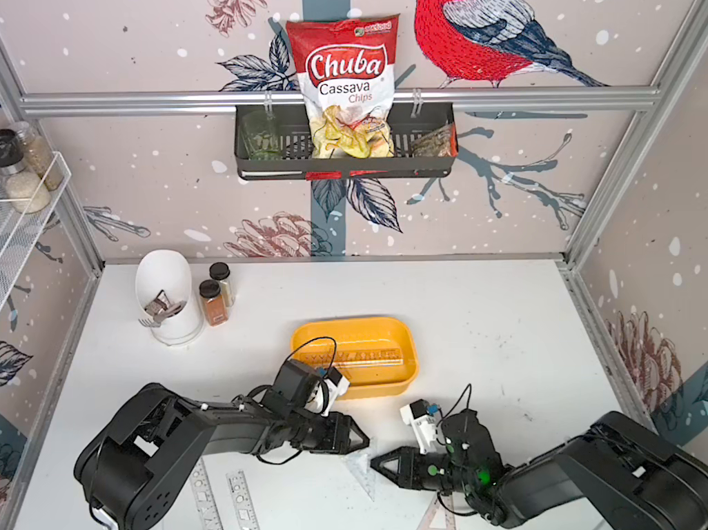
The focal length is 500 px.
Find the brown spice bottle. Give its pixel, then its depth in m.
(216, 304), 1.058 m
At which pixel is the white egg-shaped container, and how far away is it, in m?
(164, 279), 1.019 m
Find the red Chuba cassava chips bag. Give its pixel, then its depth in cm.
(346, 67), 81.7 cm
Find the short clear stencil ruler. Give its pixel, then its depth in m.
(250, 528), 0.837 m
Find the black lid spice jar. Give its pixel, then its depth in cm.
(3, 147), 78.6 cm
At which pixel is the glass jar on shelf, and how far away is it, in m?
(38, 153), 0.863 m
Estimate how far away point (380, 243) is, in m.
1.253
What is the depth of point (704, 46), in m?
0.852
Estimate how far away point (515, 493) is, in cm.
65.7
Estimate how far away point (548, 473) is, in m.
0.584
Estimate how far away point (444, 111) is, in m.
0.939
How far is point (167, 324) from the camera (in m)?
1.001
